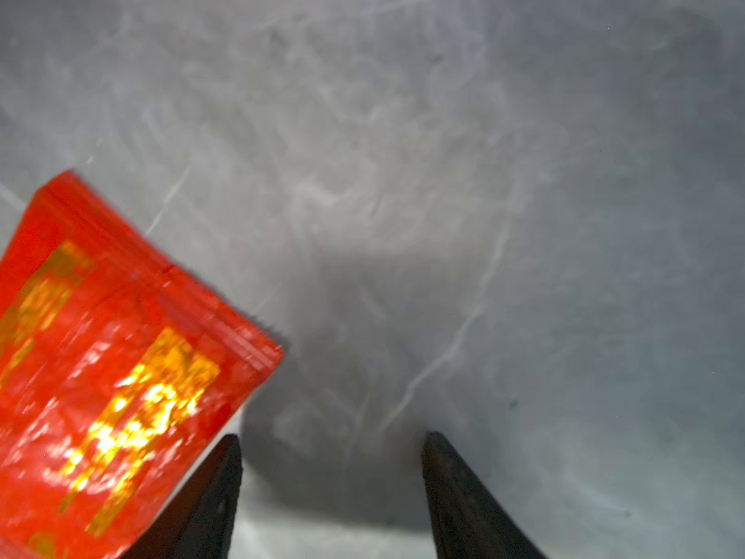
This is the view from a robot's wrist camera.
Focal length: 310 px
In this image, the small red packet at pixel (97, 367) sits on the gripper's left.
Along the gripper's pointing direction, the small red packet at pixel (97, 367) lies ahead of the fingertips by 8 millimeters.
